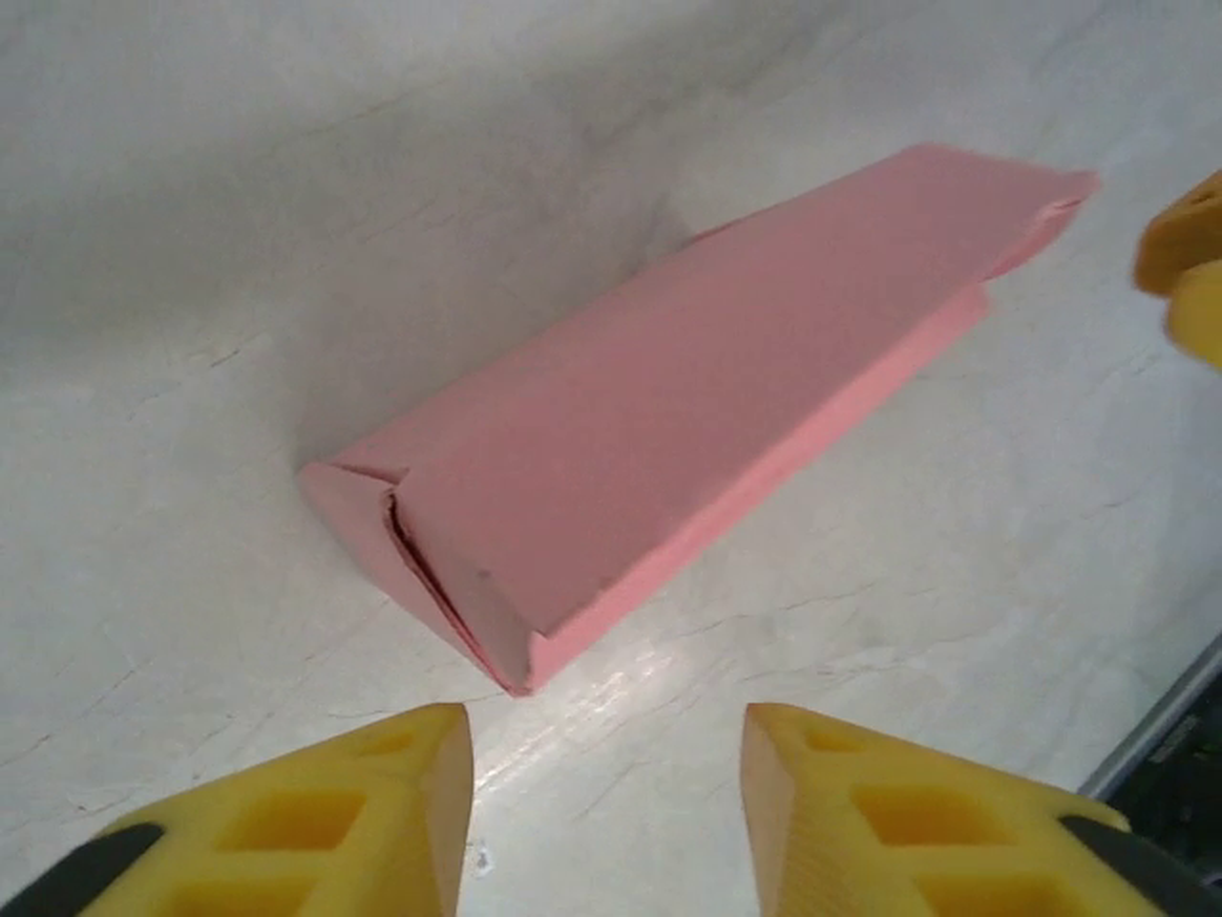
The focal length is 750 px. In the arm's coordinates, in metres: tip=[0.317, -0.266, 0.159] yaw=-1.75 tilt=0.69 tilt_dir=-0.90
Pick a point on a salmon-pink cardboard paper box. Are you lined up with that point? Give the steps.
Salmon-pink cardboard paper box: at (520, 511)
Going straight down, the gripper lands at: (372, 605)
Offset right in the picture ≈ -0.003 m
Offset up in the picture ≈ 0.029 m
Picture right, in the arm's axes = (cos(yaw), sin(yaw)) = (cos(-1.75), sin(-1.75)) = (-0.178, -0.984)
Picture up, in the arm's axes = (-sin(yaw), cos(yaw)) = (0.984, -0.178)
Move = offset right × picture right + offset up × picture up = -0.003 × (-0.178, -0.984) + 0.029 × (0.984, -0.178) = (0.029, -0.002) m
New position = tip + move = (0.317, -0.266) + (0.029, -0.002) = (0.346, -0.268) m
Distance to move = √(0.029² + (-0.002)²) = 0.029 m
Lined up (within 0.02 m)? 0.029 ≥ 0.02, so no
